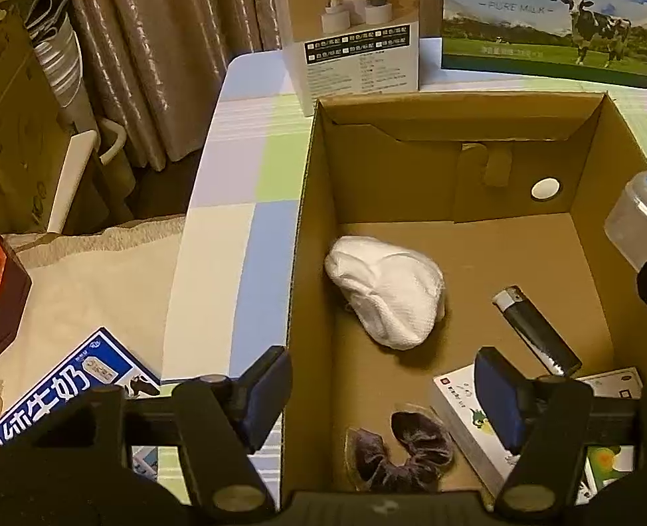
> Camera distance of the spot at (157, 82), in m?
Roughly 1.448 meters from the viewpoint.
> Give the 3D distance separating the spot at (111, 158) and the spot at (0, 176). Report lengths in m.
About 0.588 meters apart.
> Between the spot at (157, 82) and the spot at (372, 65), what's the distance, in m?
approx 1.182 meters
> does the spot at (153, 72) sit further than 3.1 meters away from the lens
Nope
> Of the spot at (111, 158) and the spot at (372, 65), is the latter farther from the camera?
Nope
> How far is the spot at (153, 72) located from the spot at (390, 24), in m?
Somewhere around 1.197 meters.
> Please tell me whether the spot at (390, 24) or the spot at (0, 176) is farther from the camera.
I think the spot at (0, 176).
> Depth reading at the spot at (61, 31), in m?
1.088 meters, roughly.
